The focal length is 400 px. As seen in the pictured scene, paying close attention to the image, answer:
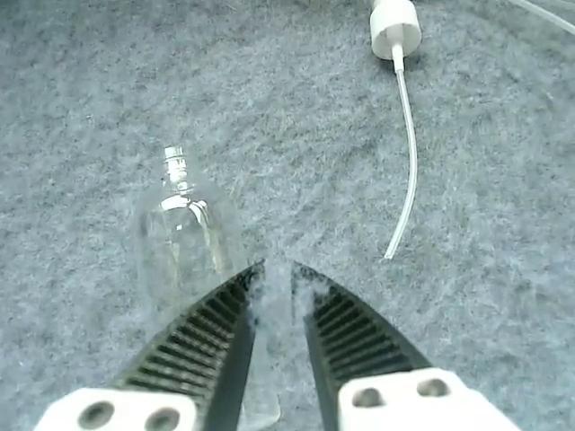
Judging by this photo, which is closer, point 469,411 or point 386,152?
point 469,411

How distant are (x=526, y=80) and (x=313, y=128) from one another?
10.1cm

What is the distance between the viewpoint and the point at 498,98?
18.8cm

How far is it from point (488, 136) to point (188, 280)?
0.482ft

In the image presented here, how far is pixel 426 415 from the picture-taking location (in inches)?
2.75

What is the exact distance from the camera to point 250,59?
0.211 m

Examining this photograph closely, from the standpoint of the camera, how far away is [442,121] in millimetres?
187

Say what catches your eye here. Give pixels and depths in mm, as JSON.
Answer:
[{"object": "bare bottle", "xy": [184, 228], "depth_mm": 183}]

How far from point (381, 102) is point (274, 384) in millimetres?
135

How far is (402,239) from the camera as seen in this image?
172mm

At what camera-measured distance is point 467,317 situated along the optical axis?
0.159 meters

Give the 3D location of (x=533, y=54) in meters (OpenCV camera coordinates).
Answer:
(0.116, -0.077, 0.193)

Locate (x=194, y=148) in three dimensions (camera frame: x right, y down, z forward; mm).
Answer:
(-45, -33, 197)

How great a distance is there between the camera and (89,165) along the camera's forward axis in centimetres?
20.0

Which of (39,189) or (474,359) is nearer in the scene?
(474,359)

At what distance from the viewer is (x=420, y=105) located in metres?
0.191

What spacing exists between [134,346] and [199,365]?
0.093m

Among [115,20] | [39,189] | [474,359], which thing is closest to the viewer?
[474,359]
